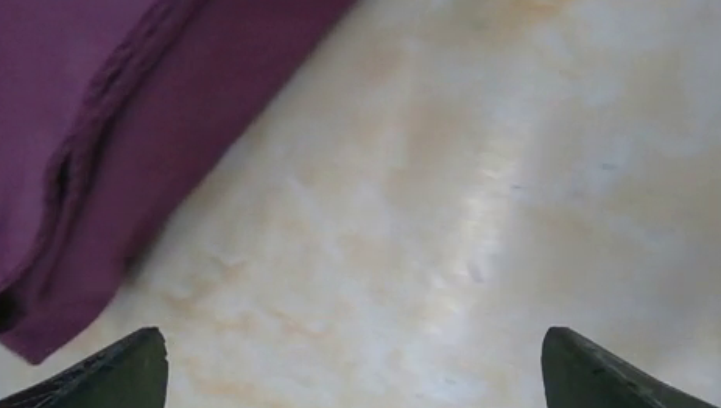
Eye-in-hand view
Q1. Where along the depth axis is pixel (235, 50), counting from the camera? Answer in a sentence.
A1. The distance between the lens and pixel (235, 50) is 0.237 metres.

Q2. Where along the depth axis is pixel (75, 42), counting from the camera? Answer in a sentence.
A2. The distance between the lens and pixel (75, 42) is 0.249 metres.

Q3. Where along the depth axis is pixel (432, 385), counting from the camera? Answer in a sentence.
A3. The distance between the lens and pixel (432, 385) is 0.238 metres.

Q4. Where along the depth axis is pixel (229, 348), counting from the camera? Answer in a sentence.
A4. The distance between the lens and pixel (229, 348) is 0.310 metres.

